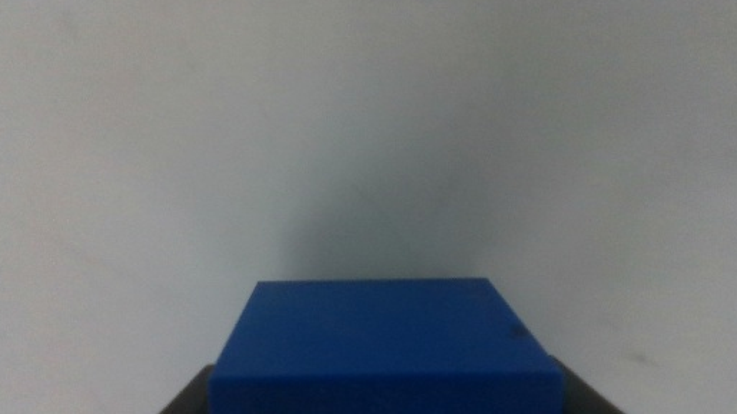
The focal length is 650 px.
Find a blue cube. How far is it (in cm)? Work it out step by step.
Position in the image: (387, 378)
Edge pixels: (209, 392), (561, 392)
Apparent span = 561 - 209 = 352 px
Actual span ≈ 5.3 cm
Distance from the camera = focal length * actual span / apparent span = 650 * 5.3 / 352 = 9.8 cm
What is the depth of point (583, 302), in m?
0.15
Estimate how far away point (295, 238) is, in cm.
14.6
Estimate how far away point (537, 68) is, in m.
0.14
